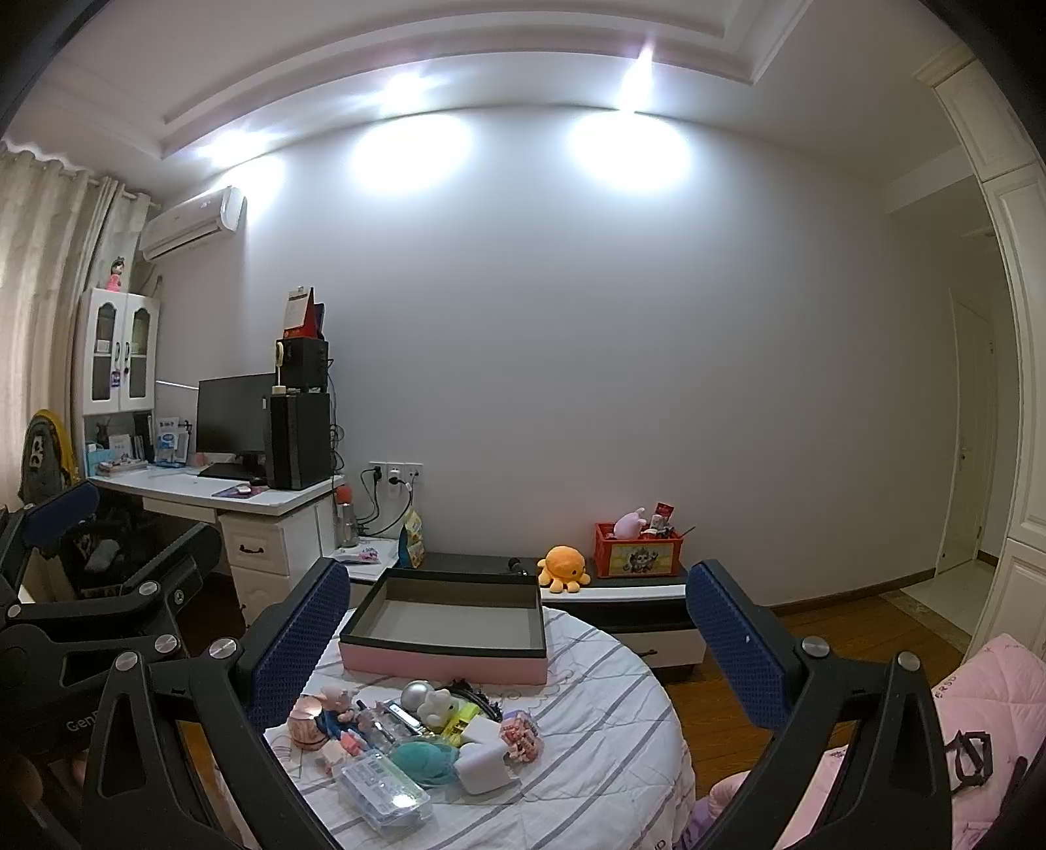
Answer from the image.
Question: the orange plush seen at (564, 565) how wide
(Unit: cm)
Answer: Looks like 15.9 cm.

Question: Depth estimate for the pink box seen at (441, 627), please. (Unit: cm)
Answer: Close to 60.6 cm.

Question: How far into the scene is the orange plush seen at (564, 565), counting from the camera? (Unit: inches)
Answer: About 55.2 in.

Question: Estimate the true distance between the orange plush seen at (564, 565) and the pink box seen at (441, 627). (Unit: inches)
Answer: They're about 33.8 in apart.

